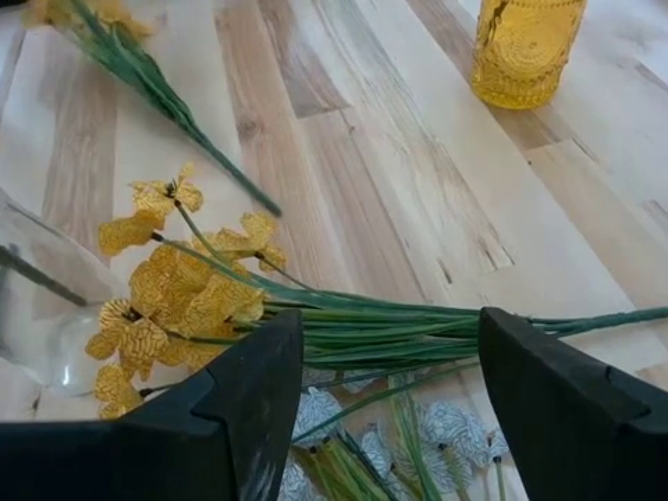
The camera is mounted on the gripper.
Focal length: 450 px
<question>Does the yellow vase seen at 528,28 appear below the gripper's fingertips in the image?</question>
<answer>No.</answer>
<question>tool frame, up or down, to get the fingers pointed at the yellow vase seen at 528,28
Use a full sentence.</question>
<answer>To aim directly at the yellow vase seen at 528,28, the end effector must shift, in its own frame, up.</answer>
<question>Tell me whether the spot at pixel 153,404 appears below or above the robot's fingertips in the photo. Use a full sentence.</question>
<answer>The spot at pixel 153,404 appears below the robot's fingertips in the photo.</answer>
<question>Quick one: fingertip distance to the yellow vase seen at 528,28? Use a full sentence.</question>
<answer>Right now, the yellow vase seen at 528,28 is 10.3 in from the gripper tips.</answer>
